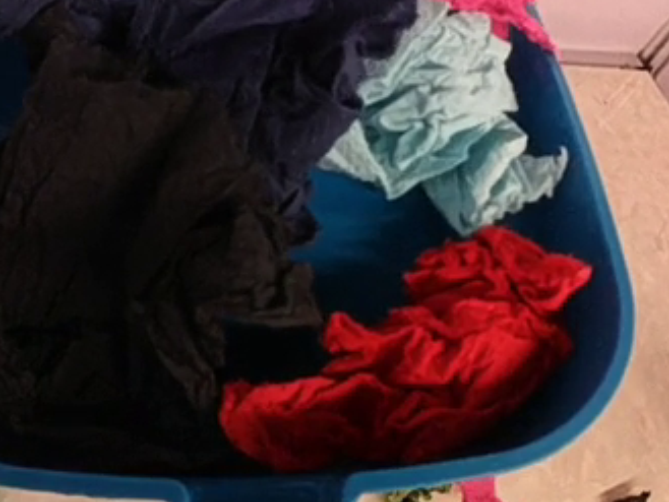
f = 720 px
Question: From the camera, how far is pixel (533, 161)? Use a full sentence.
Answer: In this image, the depth of pixel (533, 161) is roughly 12.4 cm.

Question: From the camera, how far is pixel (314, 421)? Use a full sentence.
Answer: In this image, the depth of pixel (314, 421) is roughly 9.4 cm.

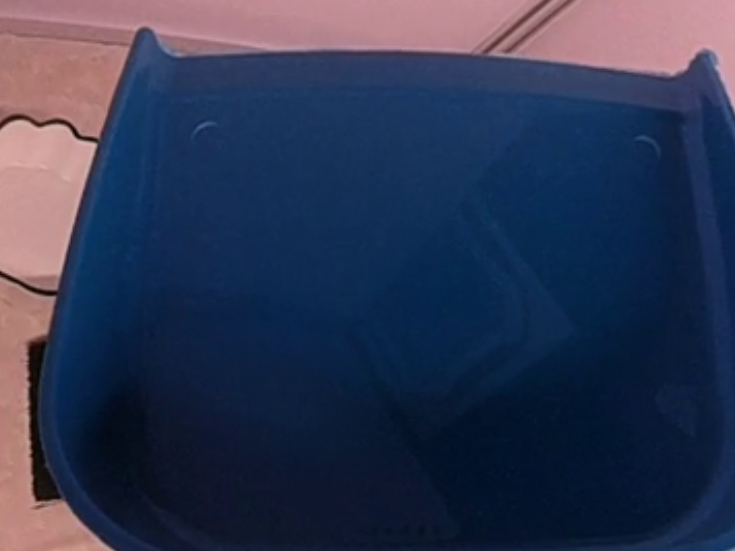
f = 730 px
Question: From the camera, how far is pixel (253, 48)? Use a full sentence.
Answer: In this image, the depth of pixel (253, 48) is roughly 78.1 cm.

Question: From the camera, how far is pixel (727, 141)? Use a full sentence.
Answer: In this image, the depth of pixel (727, 141) is roughly 12.8 cm.

